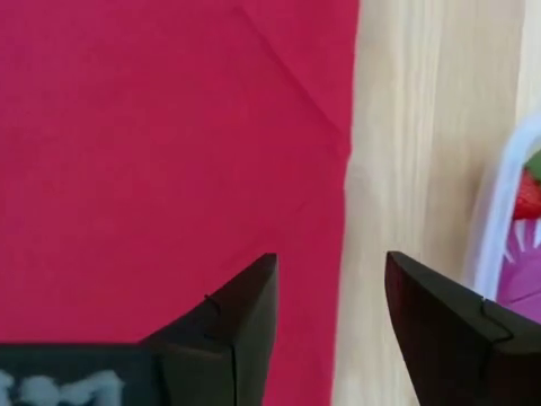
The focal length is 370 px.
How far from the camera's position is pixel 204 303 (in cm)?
7.2

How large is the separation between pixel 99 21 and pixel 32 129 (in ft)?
0.228

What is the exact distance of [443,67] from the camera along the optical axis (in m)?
0.201

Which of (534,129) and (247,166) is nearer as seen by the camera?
(534,129)

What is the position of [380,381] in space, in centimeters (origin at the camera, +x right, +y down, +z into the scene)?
(6.4, 10.3, 20.5)

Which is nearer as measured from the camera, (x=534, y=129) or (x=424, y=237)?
(x=534, y=129)

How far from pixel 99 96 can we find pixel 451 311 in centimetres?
20.6

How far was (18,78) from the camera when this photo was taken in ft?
0.682

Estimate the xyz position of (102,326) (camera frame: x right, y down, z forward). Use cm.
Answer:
(-9.4, 6.9, 20.9)

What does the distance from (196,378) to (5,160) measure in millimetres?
218

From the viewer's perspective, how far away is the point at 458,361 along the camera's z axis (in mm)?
63

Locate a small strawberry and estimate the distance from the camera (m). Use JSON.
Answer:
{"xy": [537, 191], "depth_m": 0.168}

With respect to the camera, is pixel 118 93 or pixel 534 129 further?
pixel 118 93

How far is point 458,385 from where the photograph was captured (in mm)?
63

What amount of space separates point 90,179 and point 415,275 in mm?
184

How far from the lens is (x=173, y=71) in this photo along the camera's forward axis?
0.669 ft

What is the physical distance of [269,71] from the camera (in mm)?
200

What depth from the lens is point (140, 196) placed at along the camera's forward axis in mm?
207
